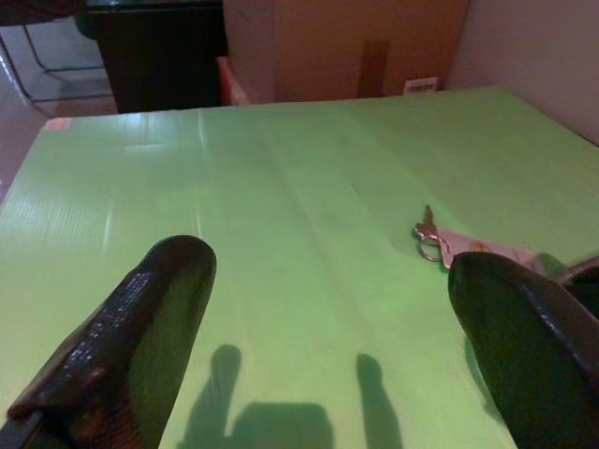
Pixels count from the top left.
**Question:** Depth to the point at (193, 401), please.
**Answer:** ~190 millimetres.

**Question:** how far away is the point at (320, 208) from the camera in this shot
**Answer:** ~316 millimetres.

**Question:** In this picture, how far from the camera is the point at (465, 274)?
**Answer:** ~94 millimetres.

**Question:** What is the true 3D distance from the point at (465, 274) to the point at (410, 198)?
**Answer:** ~249 millimetres.

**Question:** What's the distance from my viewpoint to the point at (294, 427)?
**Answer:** ~185 millimetres.

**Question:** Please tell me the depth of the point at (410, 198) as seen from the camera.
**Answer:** ~334 millimetres.

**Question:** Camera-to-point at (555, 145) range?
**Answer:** ~432 millimetres.

